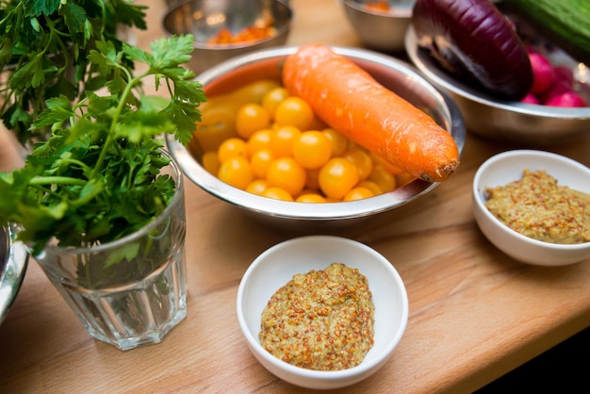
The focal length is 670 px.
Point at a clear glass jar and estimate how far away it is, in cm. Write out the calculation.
Pixel: (127, 281)
Edges: (80, 320), (186, 226)
Apparent size = √((186 − 80)² + (320 − 226)²) = 142 px
Real size ≈ 8.3 cm
Depth = focal length × real size ÷ apparent size = 670 × 8.3 ÷ 142 = 39.2 cm
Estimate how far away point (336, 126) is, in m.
0.51
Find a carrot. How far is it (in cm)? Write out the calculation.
Pixel: (370, 112)
Edges: (287, 56), (453, 171)
Apparent size = √((453 − 287)² + (171 − 56)²) = 202 px
Real size ≈ 14.6 cm
Depth = focal length × real size ÷ apparent size = 670 × 14.6 ÷ 202 = 48.4 cm
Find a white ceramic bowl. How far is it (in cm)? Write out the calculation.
Pixel: (320, 258)
Edges: (239, 285), (407, 319)
Apparent size = √((407 − 239)² + (319 − 285)²) = 171 px
Real size ≈ 10.8 cm
Depth = focal length × real size ÷ apparent size = 670 × 10.8 ÷ 171 = 42.3 cm
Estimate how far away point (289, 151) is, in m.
0.49
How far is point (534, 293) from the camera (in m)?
0.45
